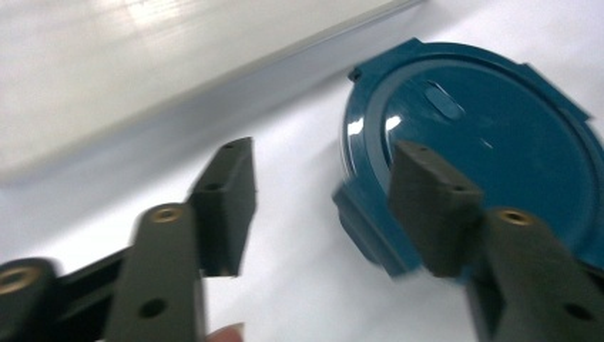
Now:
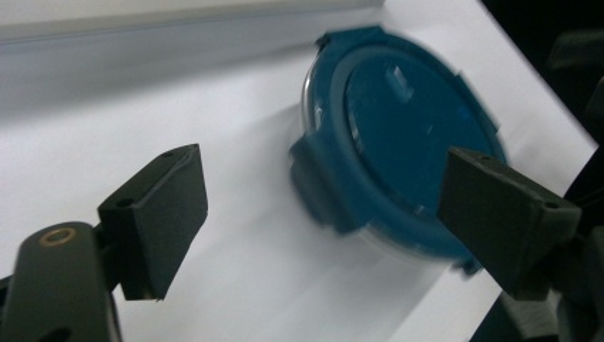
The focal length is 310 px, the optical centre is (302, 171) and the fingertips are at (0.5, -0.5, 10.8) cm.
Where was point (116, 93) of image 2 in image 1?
[182, 157]
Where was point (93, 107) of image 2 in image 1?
[166, 174]
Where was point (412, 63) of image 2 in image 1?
[461, 68]
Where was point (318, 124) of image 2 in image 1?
[355, 169]
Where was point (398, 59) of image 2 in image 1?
[442, 69]
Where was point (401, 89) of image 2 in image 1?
[449, 104]
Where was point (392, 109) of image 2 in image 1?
[440, 130]
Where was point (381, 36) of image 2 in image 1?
[417, 51]
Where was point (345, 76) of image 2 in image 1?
[381, 108]
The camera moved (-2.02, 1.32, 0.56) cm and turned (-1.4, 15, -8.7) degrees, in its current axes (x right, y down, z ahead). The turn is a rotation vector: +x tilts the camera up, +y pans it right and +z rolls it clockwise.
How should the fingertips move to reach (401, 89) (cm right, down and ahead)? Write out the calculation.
Match in image 1: (449, 104)
Lens distortion: small
Without the rotation = (449, 104) rotated by (1.4, -15, 8.7) degrees = (367, 117)
Parallax in x = 367 - 401 = -34 px
Pixels from centre = 367 - 302 = 65 px
Depth = (focal length × move right - pixels from centre × move ahead) / parallax = (310 × (-2.02) - 65 × 0.56) / (-34) = (-626.2 - 36.4) / (-34) = -662.6 / (-34) = 19.5 cm
Right of the camera = (x - centre x) × depth / focal length = (401 - 302) × 19.5 / 310 = 6.2 cm
Down from the camera = (y - centre y) × depth / focal length = (89 - 171) × 19.5 / 310 = -5.2 cm
Offset = (right, down, depth) - fingertips = (6.2, -5.2, 19.5) - (0.5, -0.5, 10.8) = (5.7, -4.7, 8.7) cm
Would the fingertips close on that exact spot? no
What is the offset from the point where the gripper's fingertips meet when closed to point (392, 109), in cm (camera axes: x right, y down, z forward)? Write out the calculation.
Match in image 1: (440, 130)
Lens distortion: small
Without the rotation = (440, 130) rotated by (1.4, -15, 8.7) degrees = (356, 140)
Parallax in x = 356 - 392 = -36 px
Pixels from centre = 356 - 302 = 54 px
Depth = (focal length × move right - pixels from centre × move ahead) / parallax = (310 × (-2.02) - 54 × 0.56) / (-36) = (-626.2 - 30.24) / (-36) = -656.44 / (-36) = 18.2 cm
Right of the camera = (x - centre x) × depth / focal length = (392 - 302) × 18.2 / 310 = 5.3 cm
Down from the camera = (y - centre y) × depth / focal length = (109 - 171) × 18.2 / 310 = -3.6 cm
Offset = (right, down, depth) - fingertips = (5.3, -3.6, 18.2) - (0.5, -0.5, 10.8) = (4.8, -3.1, 7.4) cm
Would the fingertips close on that exact spot? no
